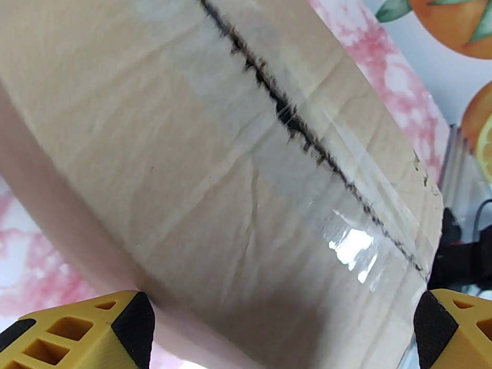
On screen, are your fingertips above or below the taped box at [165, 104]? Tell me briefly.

The fingertips appear below the taped box at [165, 104] in the shot.

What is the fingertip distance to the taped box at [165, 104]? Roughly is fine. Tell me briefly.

Close to 6 cm.

